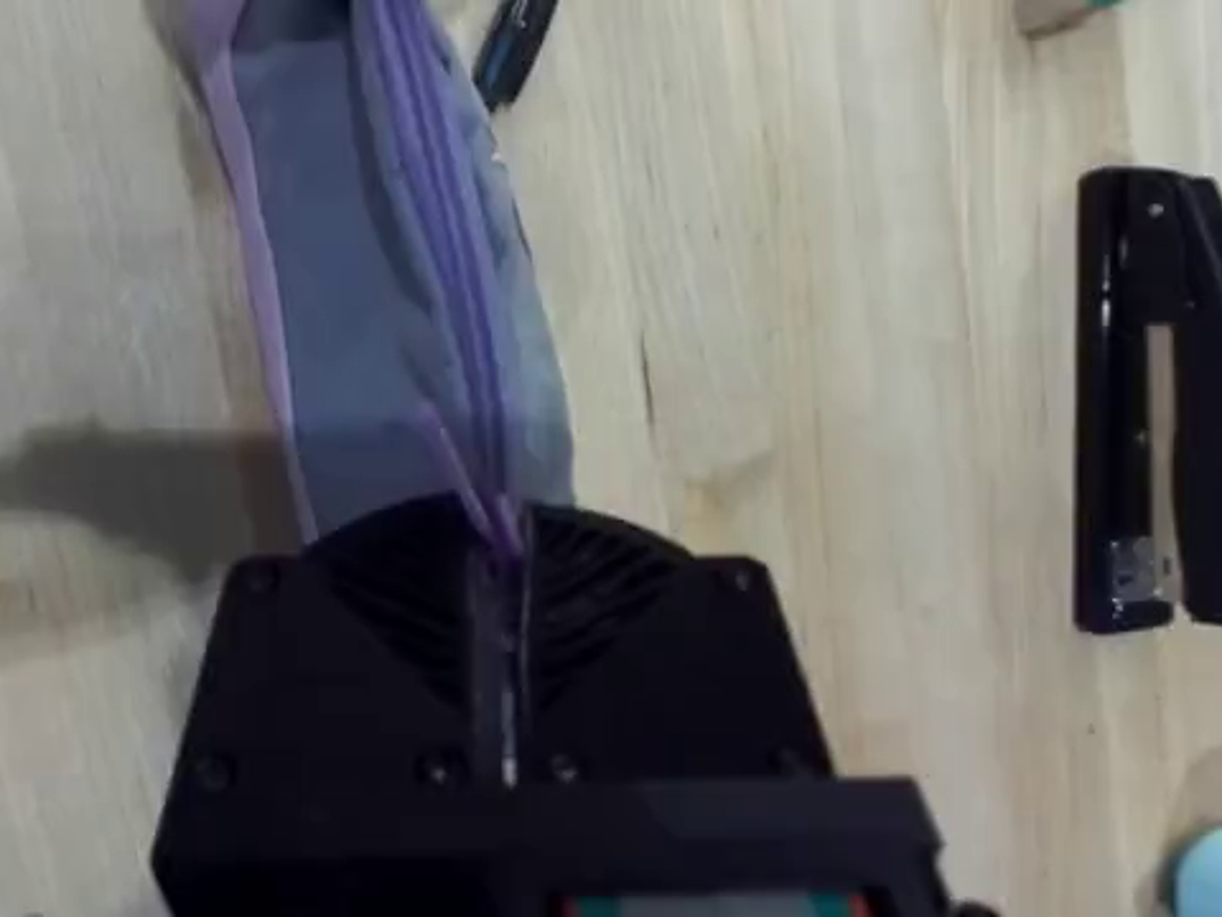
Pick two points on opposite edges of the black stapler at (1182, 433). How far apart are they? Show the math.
Real size ~ 15.8 cm
Edges: (1182, 174), (1182, 602)
Size in the image = 602 - 174 = 428 px
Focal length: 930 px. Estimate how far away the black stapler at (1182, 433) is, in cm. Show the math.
Depth = focal length * real size / size in the image = 930 * 15.8 / 428 = 34.3 cm
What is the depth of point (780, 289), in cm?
33.0
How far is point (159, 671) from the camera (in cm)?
27.5
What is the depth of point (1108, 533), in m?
0.367
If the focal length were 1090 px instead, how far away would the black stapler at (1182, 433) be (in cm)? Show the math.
Depth = focal length * real size / size in the image = 1090 * 15.8 / 428 = 40.2 cm
